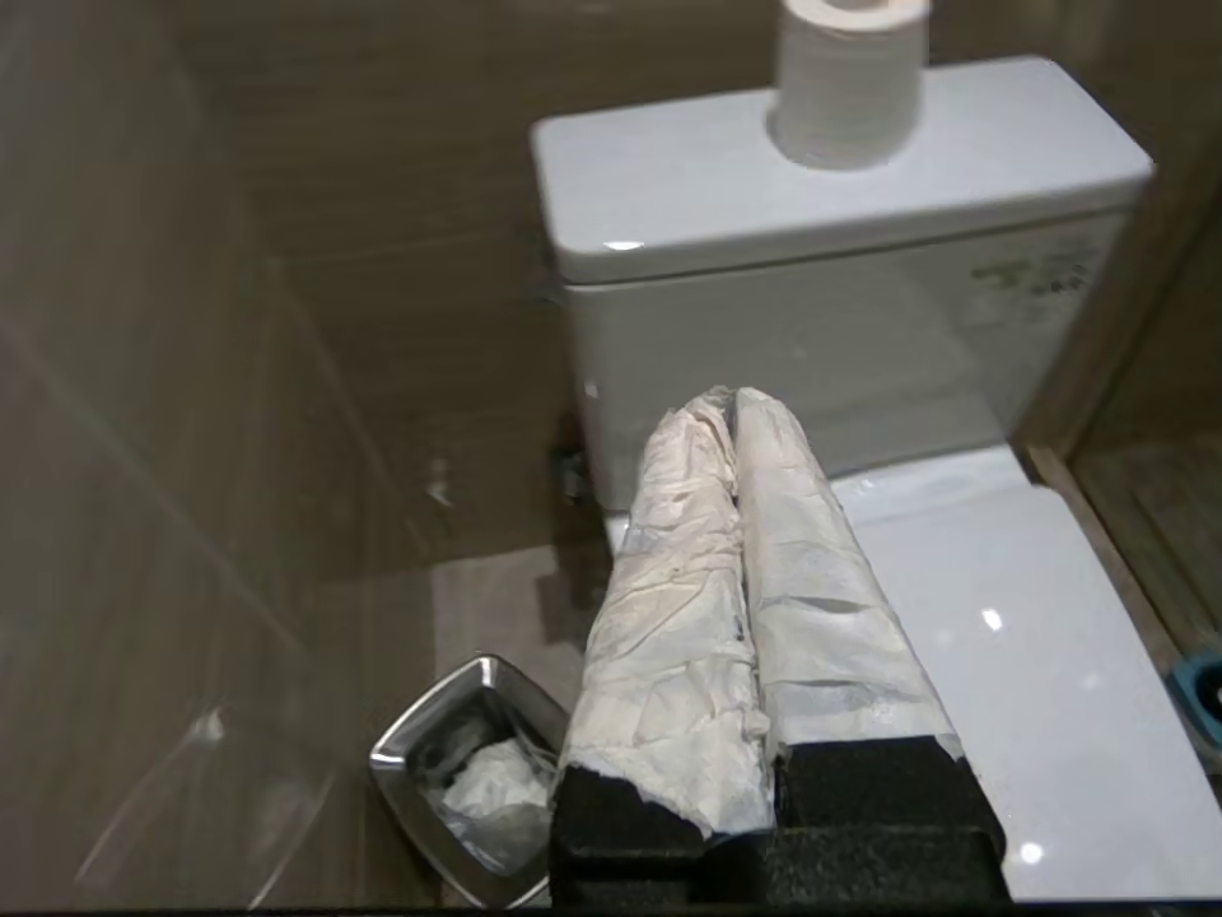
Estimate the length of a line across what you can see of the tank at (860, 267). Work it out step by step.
Actual size: about 41.3 cm
Edge pixels: (567, 318), (1125, 223)
Apparent size = sqrt((1125 - 567)^2 + (318 - 223)^2) = 566 px
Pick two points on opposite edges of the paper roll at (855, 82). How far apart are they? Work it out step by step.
Actual size: about 9.6 cm
Edge pixels: (776, 76), (920, 88)
Apparent size = sqrt((920 - 776)^2 + (88 - 76)^2) = 144 px
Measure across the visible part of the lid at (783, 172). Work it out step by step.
Actual size: about 42.3 cm
Edge pixels: (542, 206), (1118, 126)
Apparent size = sqrt((1118 - 542)^2 + (206 - 126)^2) = 582 px
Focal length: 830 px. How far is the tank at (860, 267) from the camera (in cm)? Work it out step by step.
Depth = focal length * actual size / apparent size = 830 * 41.3 / 566 = 60.6 cm
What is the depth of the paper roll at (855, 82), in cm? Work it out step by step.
Depth = focal length * actual size / apparent size = 830 * 9.6 / 144 = 55.3 cm
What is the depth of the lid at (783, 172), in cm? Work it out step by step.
Depth = focal length * actual size / apparent size = 830 * 42.3 / 582 = 60.3 cm
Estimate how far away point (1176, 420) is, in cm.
120.1
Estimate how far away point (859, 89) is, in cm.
52.8
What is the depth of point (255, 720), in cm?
58.7
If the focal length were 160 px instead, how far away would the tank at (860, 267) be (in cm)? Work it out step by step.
Depth = focal length * actual size / apparent size = 160 * 41.3 / 566 = 11.7 cm
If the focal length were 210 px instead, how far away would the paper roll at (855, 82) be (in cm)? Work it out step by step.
Depth = focal length * actual size / apparent size = 210 * 9.6 / 144 = 14.0 cm
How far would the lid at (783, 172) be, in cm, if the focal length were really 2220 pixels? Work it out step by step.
Depth = focal length * actual size / apparent size = 2220 * 42.3 / 582 = 161.4 cm
